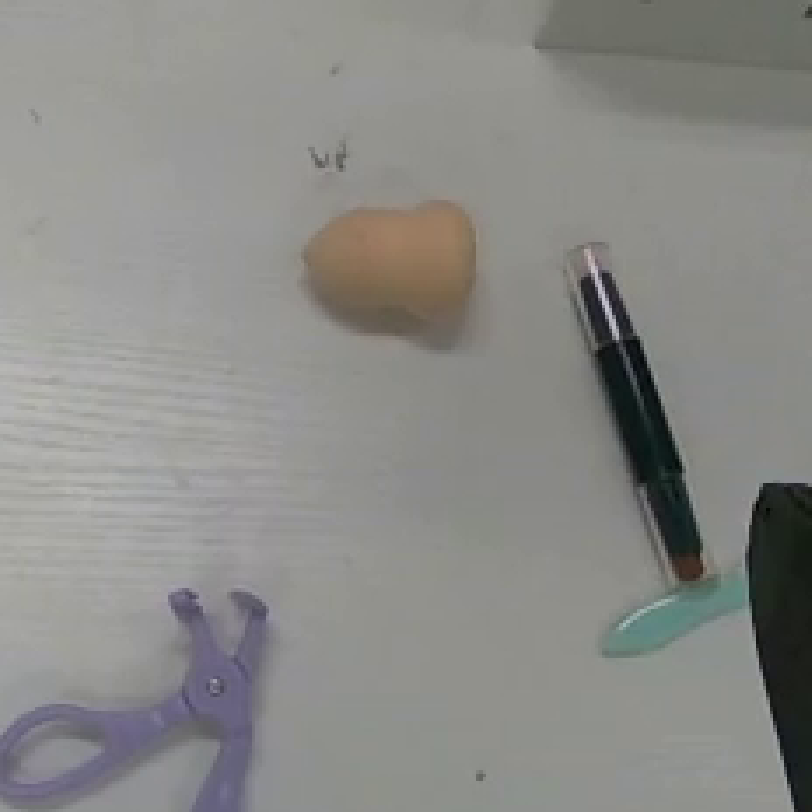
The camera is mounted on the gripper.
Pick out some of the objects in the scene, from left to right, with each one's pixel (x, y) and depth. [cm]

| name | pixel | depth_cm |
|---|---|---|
| beige makeup sponge | [418, 264] | 44.0 |
| black pen | [656, 463] | 45.0 |
| teal plastic spatula | [656, 624] | 44.0 |

